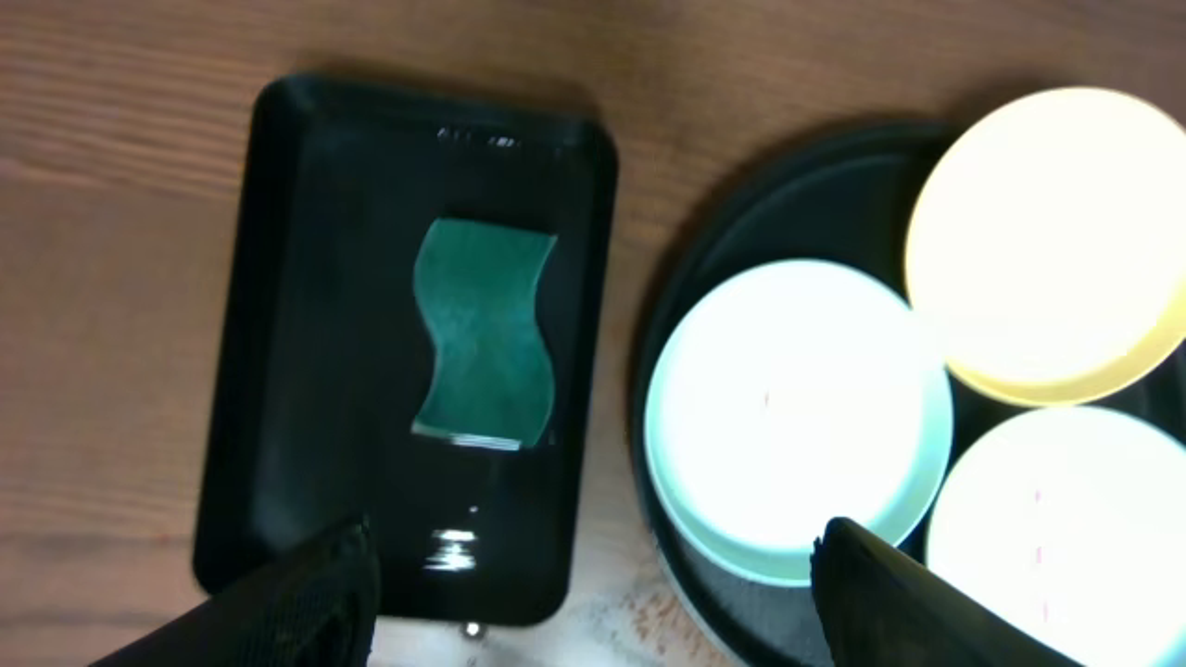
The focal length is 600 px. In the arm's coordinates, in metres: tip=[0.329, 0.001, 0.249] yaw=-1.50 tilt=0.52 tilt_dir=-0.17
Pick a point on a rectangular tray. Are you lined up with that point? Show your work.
Rectangular tray: pixel (317, 278)
Spot straight below the gripper: (537, 415)
Offset right in the picture ~ -0.124 m
Offset up in the picture ~ 0.074 m
Picture right, in the arm's axes = (cos(yaw), sin(yaw)) = (cos(-1.50), sin(-1.50)) = (0.071, -0.997)
Picture up, in the arm's axes = (-sin(yaw), cos(yaw)) = (0.997, 0.071)
Move = offset right * picture right + offset up * picture up = -0.124 * (0.071, -0.997) + 0.074 * (0.997, 0.071) = (0.065, 0.129) m
New position = tip + move = (0.329, 0.001) + (0.065, 0.129) = (0.394, 0.130) m
Length of the move = sqrt(0.065**2 + 0.129**2) = 0.144 m
Lined up (within 0.02 m)? 0.144 >= 0.02, so no
